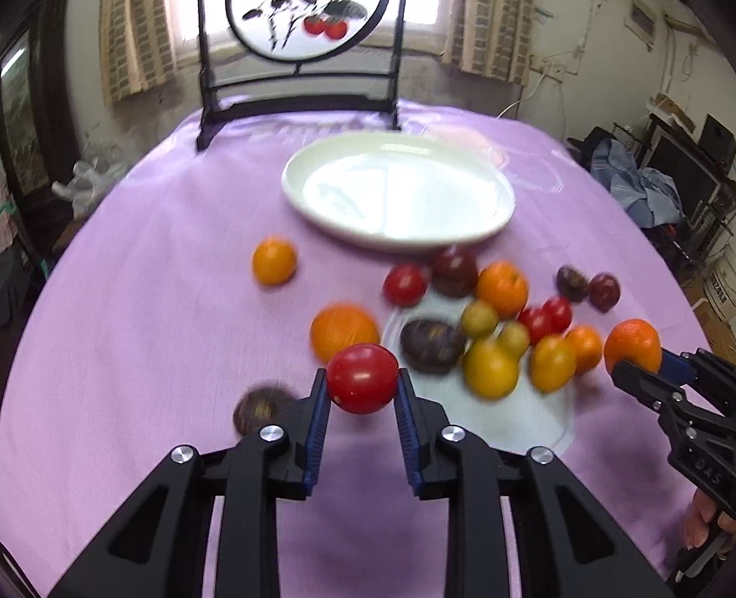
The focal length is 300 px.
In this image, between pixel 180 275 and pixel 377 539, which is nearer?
pixel 377 539

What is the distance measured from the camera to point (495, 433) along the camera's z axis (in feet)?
0.544

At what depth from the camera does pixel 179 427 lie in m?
0.151

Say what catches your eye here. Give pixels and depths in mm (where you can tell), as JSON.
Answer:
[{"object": "black-framed round painted screen", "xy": [301, 56], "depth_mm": 369}, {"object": "red tomato", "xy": [362, 377], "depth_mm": 107}, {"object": "dark fruit", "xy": [260, 410], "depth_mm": 151}, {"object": "clear plastic sheet", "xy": [529, 422]}, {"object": "lone orange", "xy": [274, 261], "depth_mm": 215}, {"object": "white plate", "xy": [495, 225], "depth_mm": 242}]

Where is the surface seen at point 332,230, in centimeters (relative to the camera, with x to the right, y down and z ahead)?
(-2.9, -5.7, 24.0)

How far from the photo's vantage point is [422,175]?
0.350 metres

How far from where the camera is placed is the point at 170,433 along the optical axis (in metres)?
0.147

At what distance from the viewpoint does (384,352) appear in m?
0.117

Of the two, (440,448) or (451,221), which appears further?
(451,221)

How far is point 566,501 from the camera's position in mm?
45

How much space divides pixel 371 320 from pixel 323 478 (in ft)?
0.329

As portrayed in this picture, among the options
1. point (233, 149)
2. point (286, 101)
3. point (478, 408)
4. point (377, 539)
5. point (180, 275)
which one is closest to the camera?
point (377, 539)

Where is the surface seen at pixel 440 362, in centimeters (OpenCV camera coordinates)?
(4.5, 3.9, 17.6)

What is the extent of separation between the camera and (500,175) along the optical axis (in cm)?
31.9

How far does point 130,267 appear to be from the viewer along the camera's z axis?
8.97 inches

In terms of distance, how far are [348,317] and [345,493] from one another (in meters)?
0.105

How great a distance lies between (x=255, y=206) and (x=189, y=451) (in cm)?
28.3

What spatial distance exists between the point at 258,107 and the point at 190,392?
0.500 meters
